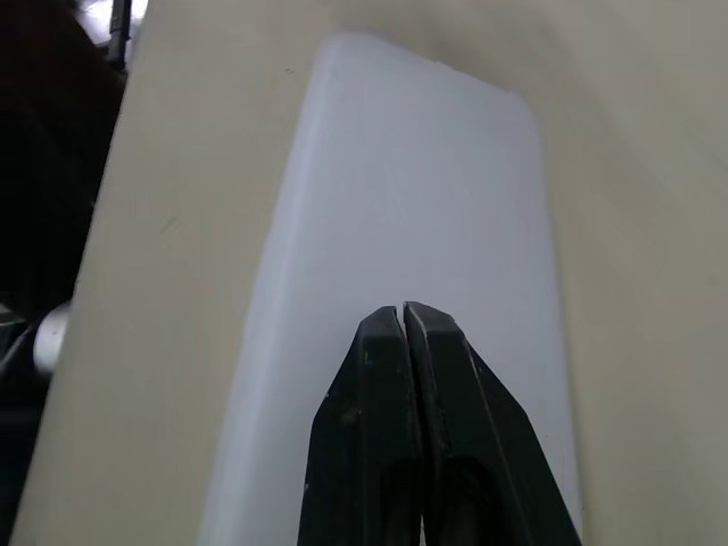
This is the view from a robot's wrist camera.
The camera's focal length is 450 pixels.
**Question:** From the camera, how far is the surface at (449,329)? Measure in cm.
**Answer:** Maybe 7.6 centimetres.

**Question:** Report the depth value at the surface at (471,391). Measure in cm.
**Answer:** Roughly 6.5 centimetres from the viewpoint.

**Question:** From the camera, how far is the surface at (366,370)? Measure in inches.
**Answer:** Roughly 2.7 inches from the viewpoint.

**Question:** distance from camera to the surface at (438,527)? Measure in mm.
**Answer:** Roughly 62 millimetres.

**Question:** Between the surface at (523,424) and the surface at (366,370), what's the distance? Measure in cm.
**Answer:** It's about 2.4 centimetres.

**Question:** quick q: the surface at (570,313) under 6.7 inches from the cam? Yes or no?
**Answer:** yes

